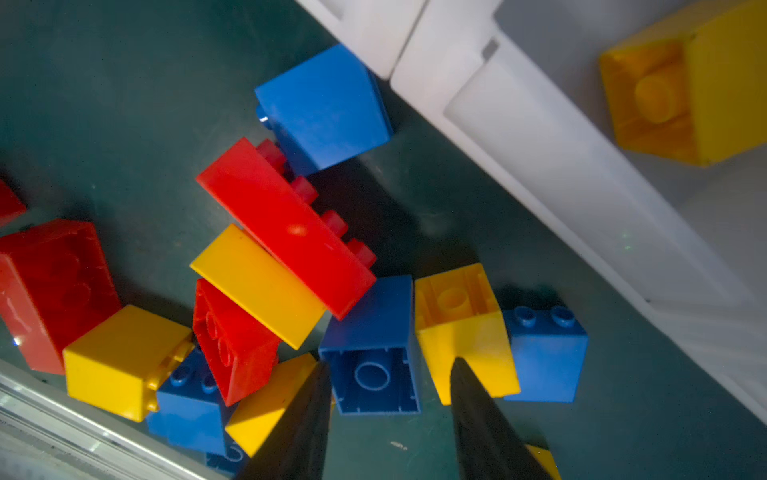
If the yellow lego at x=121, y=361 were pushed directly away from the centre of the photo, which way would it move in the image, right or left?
Left.
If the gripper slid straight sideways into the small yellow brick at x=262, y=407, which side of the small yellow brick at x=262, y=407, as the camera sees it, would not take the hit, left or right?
Left.
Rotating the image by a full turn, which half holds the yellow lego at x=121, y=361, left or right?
Left.
